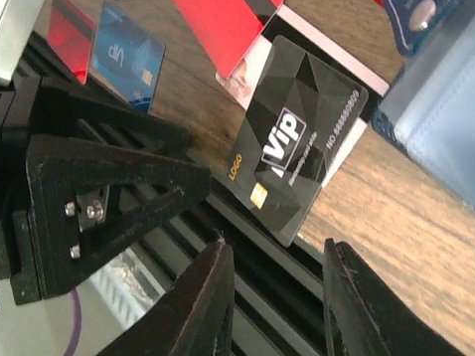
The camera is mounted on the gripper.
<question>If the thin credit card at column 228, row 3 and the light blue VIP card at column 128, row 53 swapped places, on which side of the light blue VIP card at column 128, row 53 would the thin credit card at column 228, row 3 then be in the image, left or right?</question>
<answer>left</answer>
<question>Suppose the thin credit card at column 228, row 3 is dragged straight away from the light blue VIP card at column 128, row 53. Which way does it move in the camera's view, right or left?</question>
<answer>right</answer>
